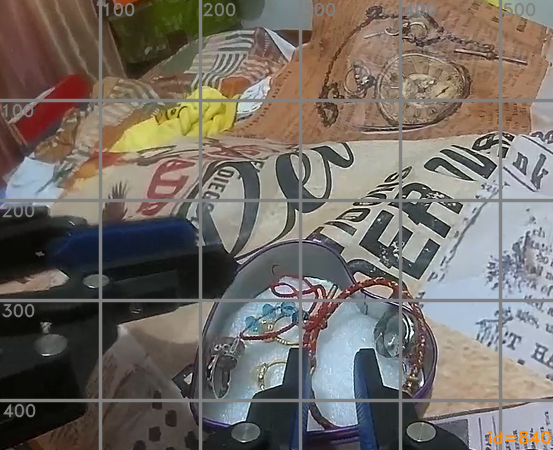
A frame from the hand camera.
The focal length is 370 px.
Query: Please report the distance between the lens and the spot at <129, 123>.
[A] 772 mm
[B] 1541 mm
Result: A
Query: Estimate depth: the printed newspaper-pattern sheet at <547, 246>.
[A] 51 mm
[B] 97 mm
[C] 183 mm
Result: C
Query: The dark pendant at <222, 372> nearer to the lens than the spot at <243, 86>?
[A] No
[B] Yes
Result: B
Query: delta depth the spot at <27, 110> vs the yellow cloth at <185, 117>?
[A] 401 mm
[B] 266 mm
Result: A
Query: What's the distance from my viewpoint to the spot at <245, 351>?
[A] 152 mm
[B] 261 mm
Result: A
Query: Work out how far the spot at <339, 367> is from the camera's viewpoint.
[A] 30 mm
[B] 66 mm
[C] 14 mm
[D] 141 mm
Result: D
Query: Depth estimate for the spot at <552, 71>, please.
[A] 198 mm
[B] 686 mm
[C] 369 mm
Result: C
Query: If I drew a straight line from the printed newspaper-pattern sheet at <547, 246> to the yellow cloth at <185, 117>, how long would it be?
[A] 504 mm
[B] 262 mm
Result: A
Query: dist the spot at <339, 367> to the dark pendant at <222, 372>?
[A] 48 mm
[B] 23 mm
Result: A
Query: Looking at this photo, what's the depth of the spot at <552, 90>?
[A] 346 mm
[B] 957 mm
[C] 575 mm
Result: A
